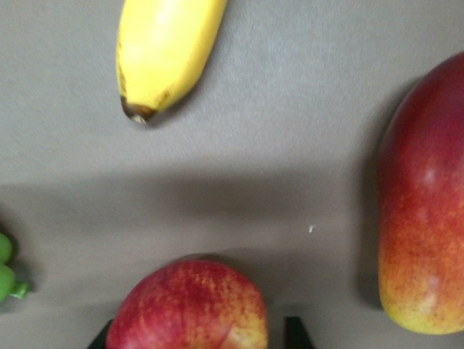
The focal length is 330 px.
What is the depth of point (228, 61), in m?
0.15
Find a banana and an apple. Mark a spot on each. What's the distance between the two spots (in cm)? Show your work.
Banana: at (167, 37), depth ≈ 11.7 cm
Apple: at (187, 335), depth ≈ 11.4 cm
Difference across the image ≈ 10.6 cm
Depth difference = 11.7 − 11.4 = 0.3 cm
Straight-line distance = √(difference across the image² + depth difference²) = √(10.6² + 0.3²) = 10.6 cm
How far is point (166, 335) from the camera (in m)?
0.11
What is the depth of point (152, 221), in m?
0.17
